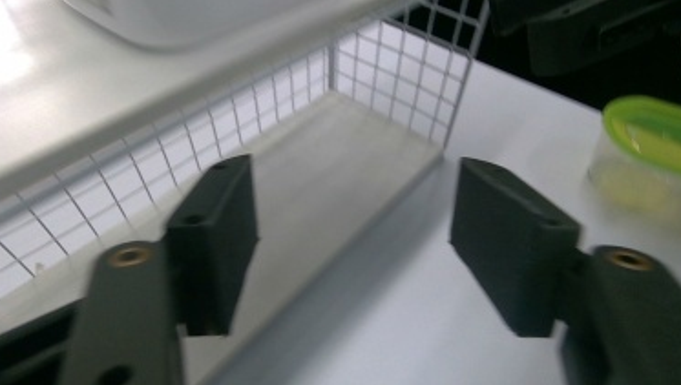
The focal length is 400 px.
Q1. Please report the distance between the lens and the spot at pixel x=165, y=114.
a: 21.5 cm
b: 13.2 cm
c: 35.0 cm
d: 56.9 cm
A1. b

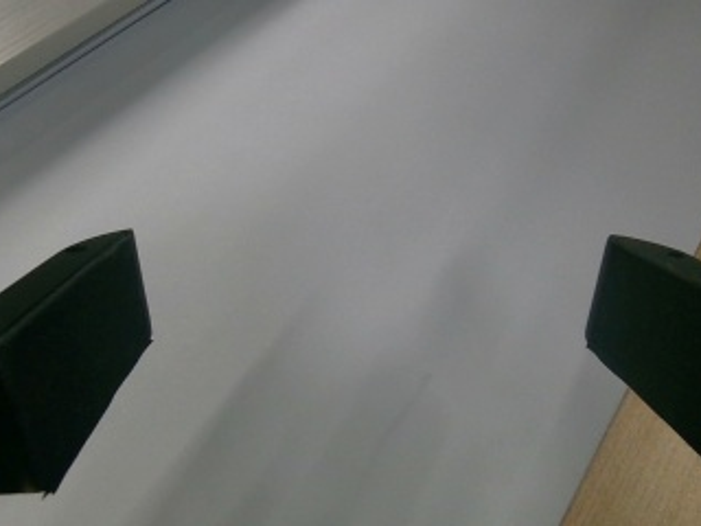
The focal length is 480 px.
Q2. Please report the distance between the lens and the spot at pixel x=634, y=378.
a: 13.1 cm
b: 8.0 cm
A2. b

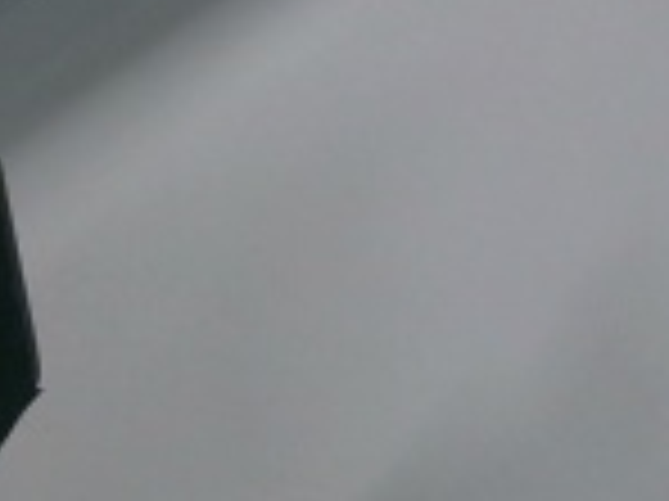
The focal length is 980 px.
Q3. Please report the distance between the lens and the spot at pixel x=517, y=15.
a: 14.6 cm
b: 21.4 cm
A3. b

